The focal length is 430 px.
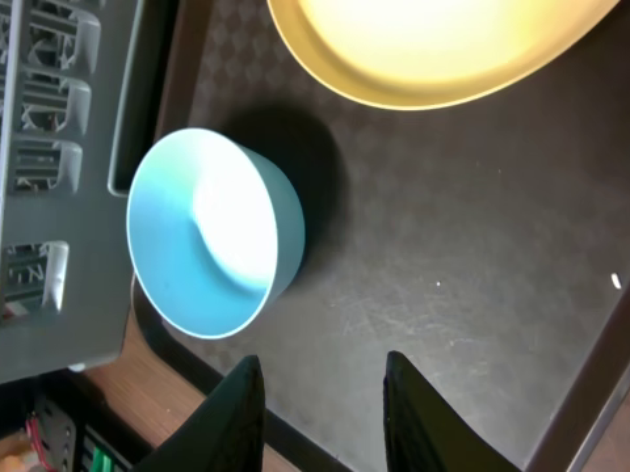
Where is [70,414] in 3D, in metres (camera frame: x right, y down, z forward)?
(-0.226, 0.166, 0.391)

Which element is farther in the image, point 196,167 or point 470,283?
point 196,167

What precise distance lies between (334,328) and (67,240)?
0.194 metres

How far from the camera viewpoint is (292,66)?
25.0 centimetres

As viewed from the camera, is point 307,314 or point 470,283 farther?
point 307,314

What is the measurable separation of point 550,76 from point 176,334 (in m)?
0.294

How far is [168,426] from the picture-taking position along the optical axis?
353mm

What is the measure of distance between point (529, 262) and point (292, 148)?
143 mm

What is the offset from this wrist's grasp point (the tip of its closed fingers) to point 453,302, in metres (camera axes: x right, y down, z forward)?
(0.071, -0.001, 0.122)

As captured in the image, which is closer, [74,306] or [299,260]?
[299,260]

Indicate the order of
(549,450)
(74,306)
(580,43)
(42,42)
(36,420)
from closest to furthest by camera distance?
1. (580,43)
2. (549,450)
3. (42,42)
4. (74,306)
5. (36,420)

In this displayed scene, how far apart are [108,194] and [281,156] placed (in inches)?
5.33

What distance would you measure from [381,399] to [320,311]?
0.200ft

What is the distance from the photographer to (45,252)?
29.6 centimetres

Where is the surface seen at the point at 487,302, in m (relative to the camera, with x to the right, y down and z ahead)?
(0.084, 0.032, 0.208)

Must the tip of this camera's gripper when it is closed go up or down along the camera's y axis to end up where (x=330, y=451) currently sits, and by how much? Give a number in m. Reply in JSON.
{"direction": "down", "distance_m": 0.102}

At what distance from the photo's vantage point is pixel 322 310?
0.258 meters

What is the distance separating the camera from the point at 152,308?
1.098ft

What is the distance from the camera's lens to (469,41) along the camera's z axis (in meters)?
0.197

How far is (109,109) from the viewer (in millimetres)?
280

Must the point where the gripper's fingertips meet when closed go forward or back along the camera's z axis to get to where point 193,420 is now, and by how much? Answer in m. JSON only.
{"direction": "back", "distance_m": 0.027}

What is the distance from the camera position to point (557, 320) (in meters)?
0.193

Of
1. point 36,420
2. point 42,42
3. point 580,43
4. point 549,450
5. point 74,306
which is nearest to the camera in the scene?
point 580,43

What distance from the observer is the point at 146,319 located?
1.094ft

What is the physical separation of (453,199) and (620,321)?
0.088 m

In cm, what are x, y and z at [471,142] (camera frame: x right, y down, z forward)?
(7.5, -4.5, 20.3)

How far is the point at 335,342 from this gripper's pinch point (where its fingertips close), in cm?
16.4
